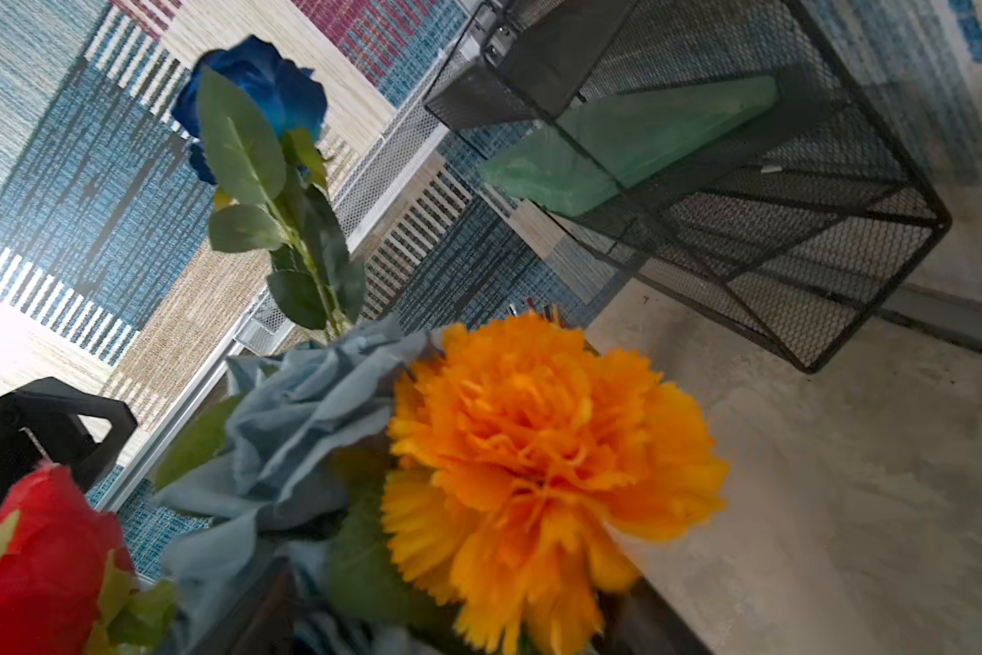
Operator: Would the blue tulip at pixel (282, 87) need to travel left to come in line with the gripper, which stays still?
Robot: no
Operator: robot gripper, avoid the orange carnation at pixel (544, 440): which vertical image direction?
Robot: down
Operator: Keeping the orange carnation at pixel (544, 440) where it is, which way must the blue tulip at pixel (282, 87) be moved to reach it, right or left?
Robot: right
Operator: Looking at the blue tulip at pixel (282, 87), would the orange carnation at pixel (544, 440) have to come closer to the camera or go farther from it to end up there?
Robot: farther
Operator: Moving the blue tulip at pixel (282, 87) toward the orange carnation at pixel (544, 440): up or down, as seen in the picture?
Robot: down
